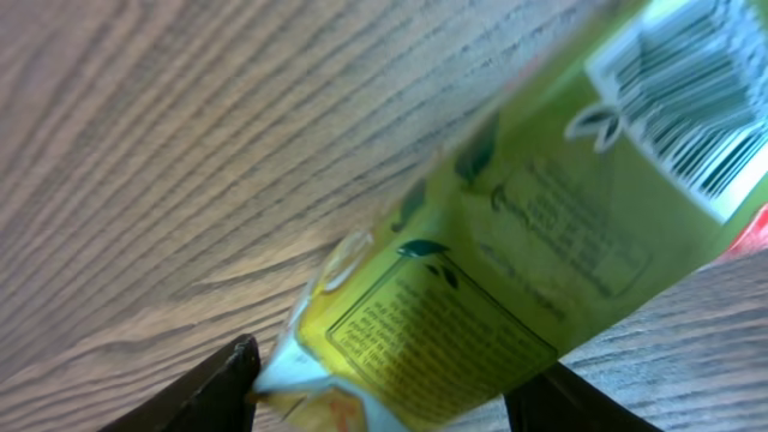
what in-plane offset gets the end effector aligned with the barcode in the wrist cam view
I need it in cm.
Answer: right by 4.3 cm, then up by 6.2 cm
Vertically, in the tool's frame, how far is it from the tool tip's line to the green packet? I need it in cm.
Answer: up by 5.0 cm
Where's the green packet relative to the claw, left or right?
Answer: right
